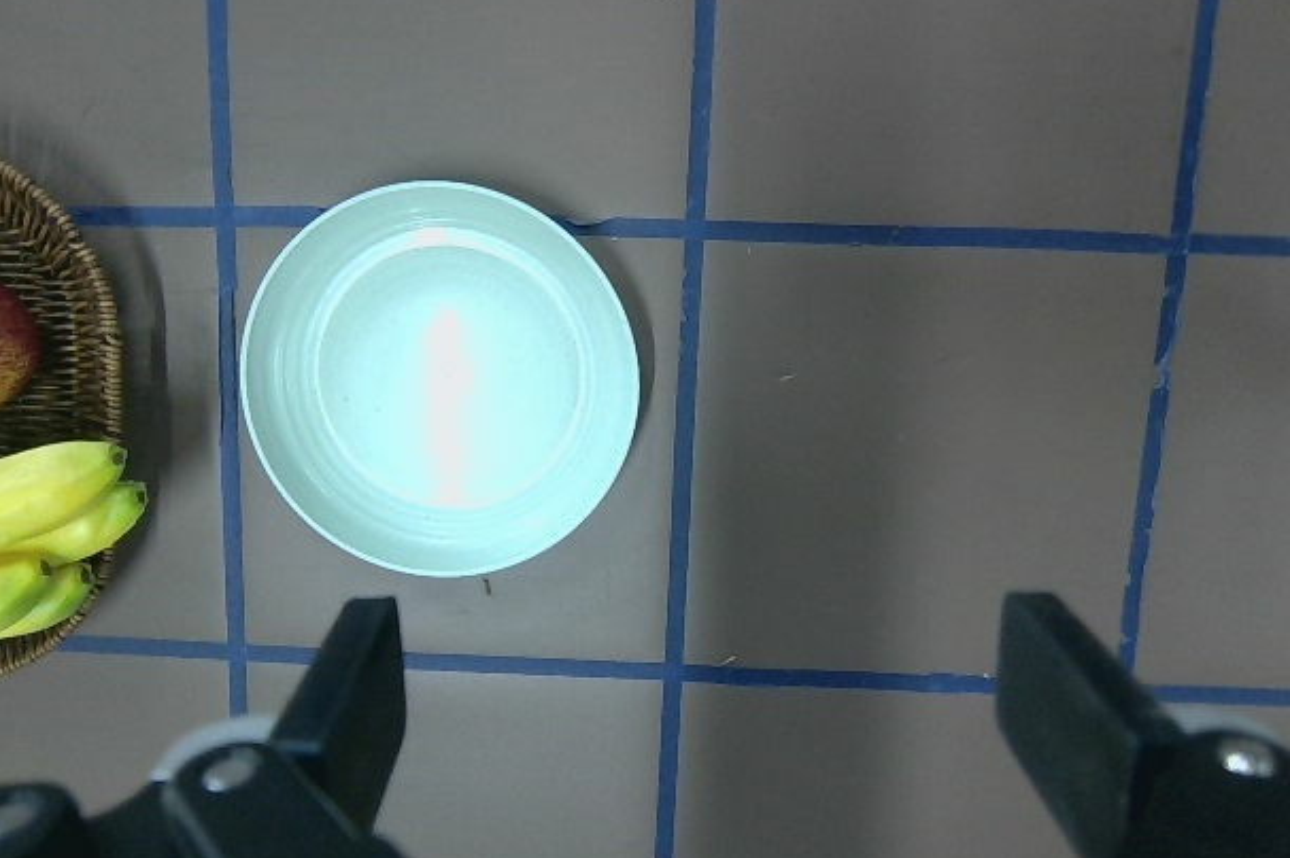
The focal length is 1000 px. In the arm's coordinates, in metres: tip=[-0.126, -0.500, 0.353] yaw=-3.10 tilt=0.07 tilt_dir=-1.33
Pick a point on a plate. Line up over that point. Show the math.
Plate: at (443, 362)
Going straight down, the gripper lands at: (676, 355)
Gap right in the picture ≈ -0.119 m
Gap up in the picture ≈ 0.000 m
Picture right, in the arm's axes = (cos(yaw), sin(yaw)) = (cos(-3.10), sin(-3.10)) = (-0.999, -0.042)
Picture up, in the arm's axes = (-sin(yaw), cos(yaw)) = (0.042, -0.999)
Move = gap right × picture right + gap up × picture up = -0.119 × (-0.999, -0.042) + 0.000 × (0.042, -0.999) = (0.119, 0.005) m
Goal = tip + move = (-0.126, -0.500) + (0.119, 0.005) = (-0.007, -0.495) m
Distance to move = √(0.119² + 0.005²) = 0.119 m
Lined up to begin with (within 0.02 m)? 0.119 ≥ 0.02, so no
